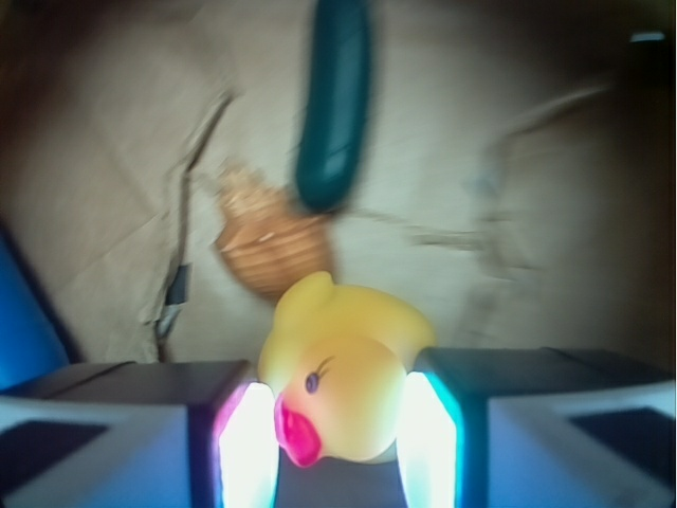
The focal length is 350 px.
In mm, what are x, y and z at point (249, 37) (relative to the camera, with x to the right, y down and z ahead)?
(-26, -81, 123)

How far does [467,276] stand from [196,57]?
0.125 m

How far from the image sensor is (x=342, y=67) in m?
0.105

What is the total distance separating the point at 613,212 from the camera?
11.5cm

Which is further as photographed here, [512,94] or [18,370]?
[512,94]

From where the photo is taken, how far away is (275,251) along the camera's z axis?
99 mm

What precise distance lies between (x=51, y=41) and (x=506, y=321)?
0.666ft

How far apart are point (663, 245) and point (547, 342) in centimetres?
5.4

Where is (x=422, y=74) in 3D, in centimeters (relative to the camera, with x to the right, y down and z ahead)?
(3.6, -6.6, 12.2)

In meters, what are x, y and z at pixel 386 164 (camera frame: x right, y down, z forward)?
(0.023, -0.033, 0.122)

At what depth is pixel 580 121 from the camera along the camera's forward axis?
0.381ft

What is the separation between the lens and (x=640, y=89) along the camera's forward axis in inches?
4.36

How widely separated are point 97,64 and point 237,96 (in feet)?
0.187

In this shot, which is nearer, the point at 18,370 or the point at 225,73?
the point at 18,370

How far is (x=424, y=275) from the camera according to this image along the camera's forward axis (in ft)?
0.399

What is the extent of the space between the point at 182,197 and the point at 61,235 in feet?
0.157

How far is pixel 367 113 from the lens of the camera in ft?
0.355

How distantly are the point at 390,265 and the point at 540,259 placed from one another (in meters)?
0.052

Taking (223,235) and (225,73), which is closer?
(223,235)

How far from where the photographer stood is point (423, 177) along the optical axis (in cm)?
12.2

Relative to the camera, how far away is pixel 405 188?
122 millimetres
